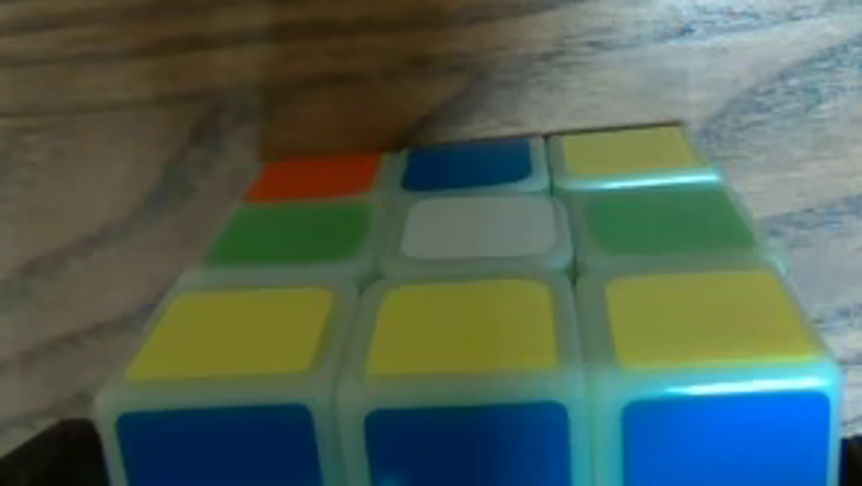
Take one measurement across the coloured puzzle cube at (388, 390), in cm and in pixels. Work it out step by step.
Physical span ~ 5.3 cm
Edges: (107, 390), (839, 390)
Apparent span = 839 - 107 = 732 px
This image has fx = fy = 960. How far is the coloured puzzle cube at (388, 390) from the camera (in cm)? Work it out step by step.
Depth = focal length * physical span / apparent span = 960 * 5.3 / 732 = 7.0 cm
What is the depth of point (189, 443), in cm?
7.1
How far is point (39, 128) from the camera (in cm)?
12.6
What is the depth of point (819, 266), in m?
0.127
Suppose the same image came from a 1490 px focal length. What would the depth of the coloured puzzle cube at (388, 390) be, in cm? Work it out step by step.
Depth = focal length * physical span / apparent span = 1490 * 5.3 / 732 = 10.8 cm
